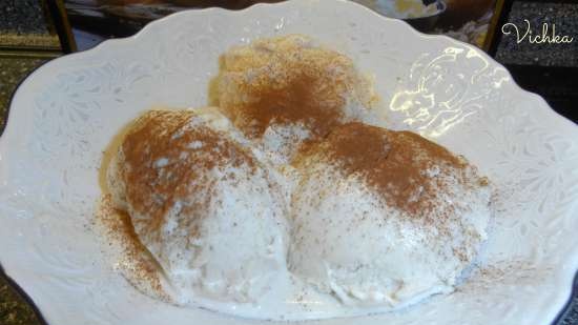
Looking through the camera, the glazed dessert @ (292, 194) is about 34.1 cm away.
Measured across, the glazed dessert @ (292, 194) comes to 16.0 cm.
